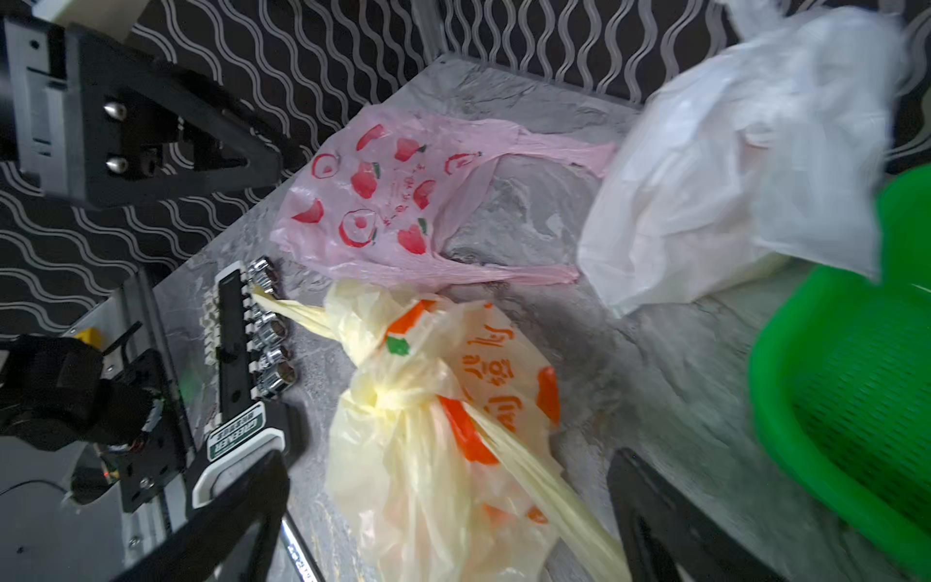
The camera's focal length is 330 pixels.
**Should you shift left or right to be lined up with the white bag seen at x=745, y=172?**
From what I can see, right.

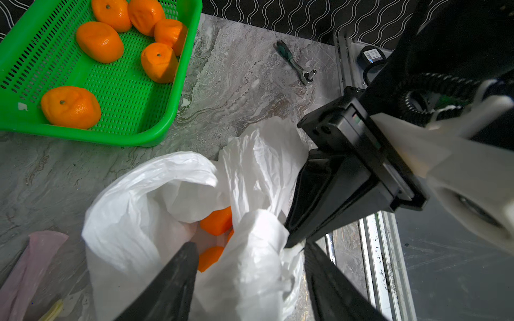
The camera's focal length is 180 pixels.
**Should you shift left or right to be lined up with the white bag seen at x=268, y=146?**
From what I can see, right.

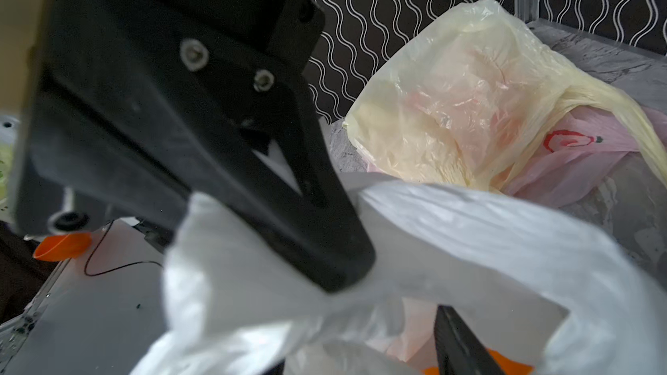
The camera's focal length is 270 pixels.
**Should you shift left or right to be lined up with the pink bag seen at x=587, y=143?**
From what I can see, right.

